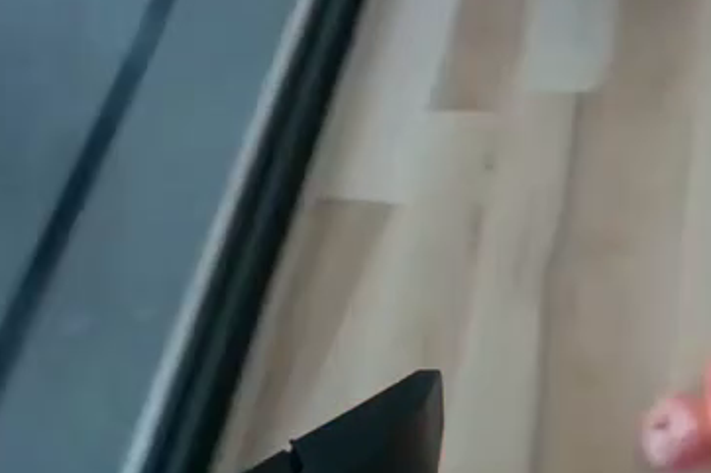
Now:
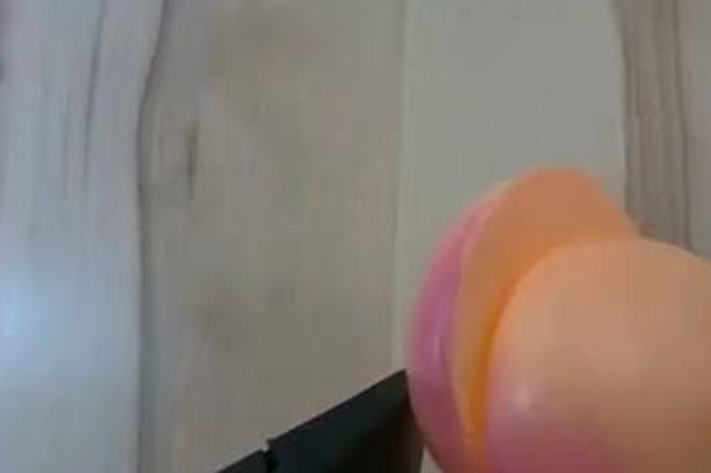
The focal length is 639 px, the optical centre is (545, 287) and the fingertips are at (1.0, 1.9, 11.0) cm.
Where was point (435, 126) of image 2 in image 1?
[692, 296]
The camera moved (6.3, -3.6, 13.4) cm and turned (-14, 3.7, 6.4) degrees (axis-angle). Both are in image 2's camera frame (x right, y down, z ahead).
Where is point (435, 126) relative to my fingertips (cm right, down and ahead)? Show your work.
Same point in image 1: (692, 296)
Lens distortion: small
Corrected for the turn = (692, 296) rotated by (14, -3.7, -6.4) degrees = (644, 124)
Shift in x = 644 − 435 = 209 px
Pixels from centre = 644 − 545 = 99 px
Depth = (focal length × move right − pixels from centre × move ahead) / shift = (639 × 6.3 − 99 × 13.4) / 209 = (4025.7 − 1326.6) / 209 = 2699.1 / 209 = 12.9 cm
Right of the camera = (x − centre x) × depth / focal length = (435 − 545) × 12.9 / 639 = -2.2 cm
Down from the camera = (y − centre y) × depth / focal length = (126 − 287) × 12.9 / 639 = -3.3 cm
Offset = (right, down, depth) − fingertips = (-2.2, -3.3, 12.9) − (1.0, 1.9, 11.0) = (-3.2, -5.2, 1.9) cm
If I closed now, would that point be between the fingertips? no
